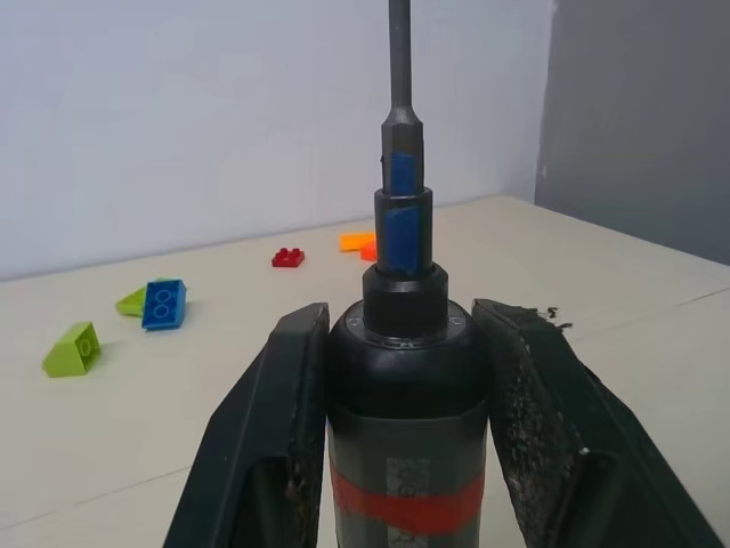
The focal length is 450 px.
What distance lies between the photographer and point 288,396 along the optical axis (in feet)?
0.218

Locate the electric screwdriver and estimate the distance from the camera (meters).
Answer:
(402, 445), 0.082 meters

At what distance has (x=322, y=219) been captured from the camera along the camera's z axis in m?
0.658

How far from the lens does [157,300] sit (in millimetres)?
413

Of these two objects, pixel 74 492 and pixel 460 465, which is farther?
pixel 74 492

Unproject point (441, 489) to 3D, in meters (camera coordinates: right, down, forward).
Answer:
(0.015, 0.040, 0.085)

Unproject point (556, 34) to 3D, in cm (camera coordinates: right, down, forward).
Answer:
(29.6, -37.5, 68.5)

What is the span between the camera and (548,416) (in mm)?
63

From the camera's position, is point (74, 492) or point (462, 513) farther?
point (74, 492)

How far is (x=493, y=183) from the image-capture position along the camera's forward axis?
0.756 m

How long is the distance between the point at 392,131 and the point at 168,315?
0.382 metres

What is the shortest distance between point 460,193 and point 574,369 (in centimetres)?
70.0

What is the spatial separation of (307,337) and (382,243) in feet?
0.072

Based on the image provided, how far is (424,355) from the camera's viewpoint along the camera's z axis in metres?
0.081

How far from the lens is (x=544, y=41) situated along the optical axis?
69.2 cm

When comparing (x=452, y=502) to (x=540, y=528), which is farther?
(x=452, y=502)

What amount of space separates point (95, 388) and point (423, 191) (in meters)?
0.342

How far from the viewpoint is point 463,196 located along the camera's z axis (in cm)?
74.4
